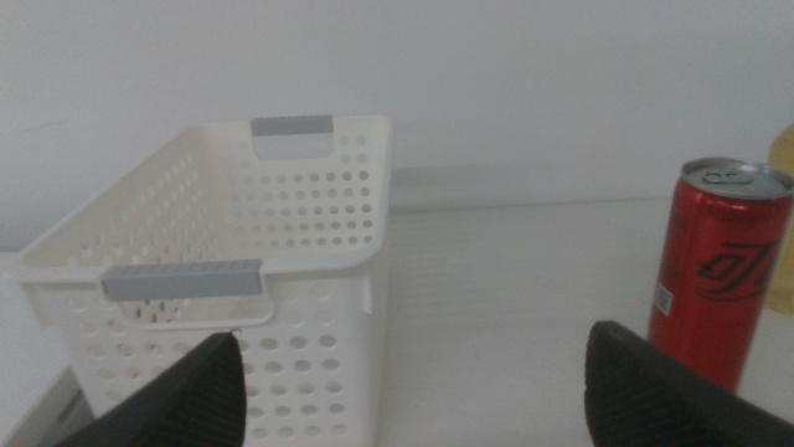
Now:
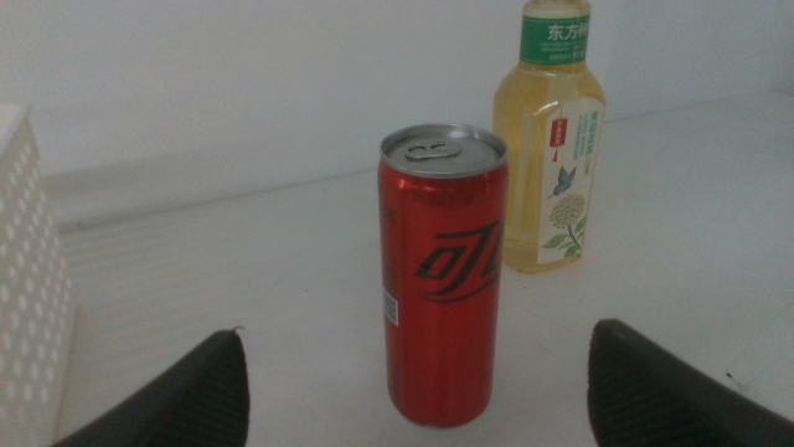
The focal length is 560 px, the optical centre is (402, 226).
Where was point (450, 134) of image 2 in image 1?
[742, 168]
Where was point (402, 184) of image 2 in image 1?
[698, 199]
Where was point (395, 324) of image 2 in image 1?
[665, 314]
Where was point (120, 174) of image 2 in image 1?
[417, 176]
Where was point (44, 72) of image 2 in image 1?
[384, 93]
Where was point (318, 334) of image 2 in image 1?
[575, 322]
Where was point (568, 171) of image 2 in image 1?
out of view
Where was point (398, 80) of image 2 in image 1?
[662, 121]
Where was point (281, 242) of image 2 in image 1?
[539, 247]
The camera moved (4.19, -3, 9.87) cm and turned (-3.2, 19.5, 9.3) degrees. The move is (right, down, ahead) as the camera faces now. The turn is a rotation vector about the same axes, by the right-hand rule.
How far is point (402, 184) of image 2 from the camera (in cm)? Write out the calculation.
In image 1: (698, 199)
Lens distortion: small
Corrected for the turn = (698, 199) rotated by (3.2, -19.5, -9.3) degrees = (476, 144)
Parallax in x = 476 − 402 = 74 px
Pixels from centre = 476 − 402 = 74 px
Depth = (focal length × move right − pixels from centre × move ahead) / parallax = (560 × 4.19 − 74 × 9.87) / 74 = (2346.4 − 730.38) / 74 = 1616.02 / 74 = 21.8 cm
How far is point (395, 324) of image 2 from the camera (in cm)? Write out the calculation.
In image 1: (665, 314)
Lens distortion: small
Corrected for the turn = (665, 314) rotated by (3.2, -19.5, -9.3) degrees = (464, 251)
Parallax in y = 251 − 324 = -73 px
Pixels from centre = 251 − 226 = 25 px
Depth = (focal length × move down − pixels from centre × move ahead) / parallax = (560 × (-3) − 25 × 9.87) / (-73) = (-1680 − 246.75) / (-73) = -1926.75 / (-73) = 26.4 cm
